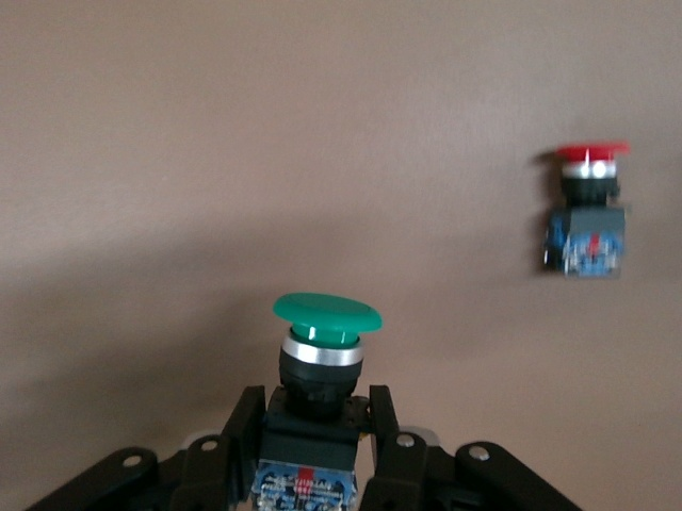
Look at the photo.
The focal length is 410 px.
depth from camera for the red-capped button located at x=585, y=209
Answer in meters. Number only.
0.238
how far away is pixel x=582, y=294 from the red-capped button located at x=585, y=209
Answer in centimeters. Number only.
6.7
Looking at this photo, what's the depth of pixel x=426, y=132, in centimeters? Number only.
25.9
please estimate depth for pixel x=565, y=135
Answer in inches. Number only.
10.2
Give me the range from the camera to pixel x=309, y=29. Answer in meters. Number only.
0.250
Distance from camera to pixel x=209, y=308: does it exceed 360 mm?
no
